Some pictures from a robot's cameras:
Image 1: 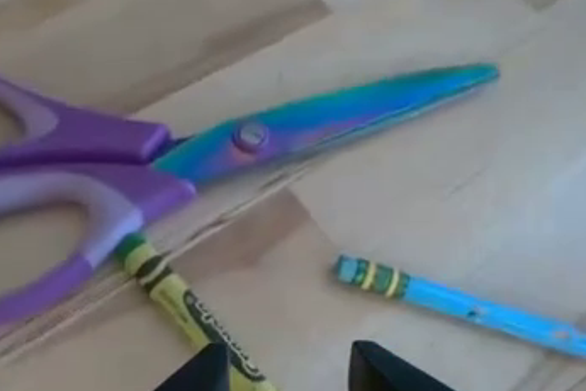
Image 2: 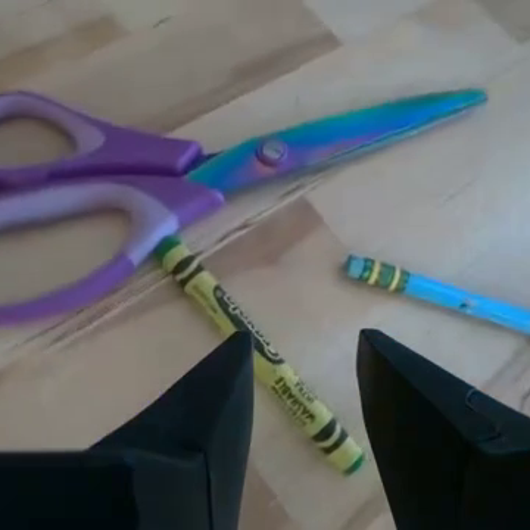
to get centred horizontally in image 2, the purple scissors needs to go right.
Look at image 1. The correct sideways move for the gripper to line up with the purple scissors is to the left.
